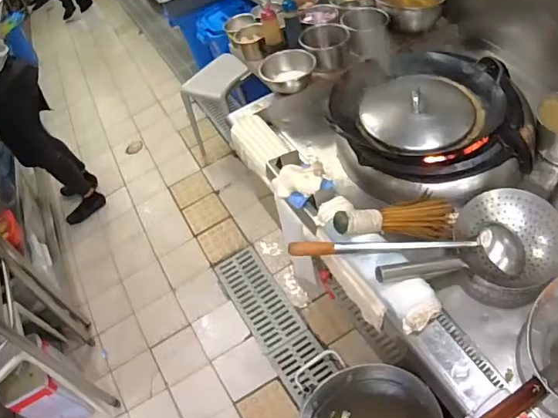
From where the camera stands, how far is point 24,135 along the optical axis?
6.937 feet

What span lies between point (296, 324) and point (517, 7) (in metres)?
1.388

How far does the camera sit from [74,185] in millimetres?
2254

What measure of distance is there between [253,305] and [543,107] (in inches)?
50.53

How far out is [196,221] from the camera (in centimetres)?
216.2

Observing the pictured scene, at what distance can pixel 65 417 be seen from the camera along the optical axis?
158.0 cm

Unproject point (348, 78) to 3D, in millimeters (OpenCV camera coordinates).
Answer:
(169, -330, 1155)

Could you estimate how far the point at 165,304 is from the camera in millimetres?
1935

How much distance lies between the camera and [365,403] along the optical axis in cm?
102.9

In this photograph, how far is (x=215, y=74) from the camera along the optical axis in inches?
83.36

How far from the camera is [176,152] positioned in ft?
8.093

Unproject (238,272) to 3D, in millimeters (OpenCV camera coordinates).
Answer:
(-171, 261, 1960)

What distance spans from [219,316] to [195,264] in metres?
0.284

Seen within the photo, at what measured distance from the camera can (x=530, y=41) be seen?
1295mm

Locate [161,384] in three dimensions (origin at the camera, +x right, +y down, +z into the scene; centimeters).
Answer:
(-46.8, 66.6, 171.1)
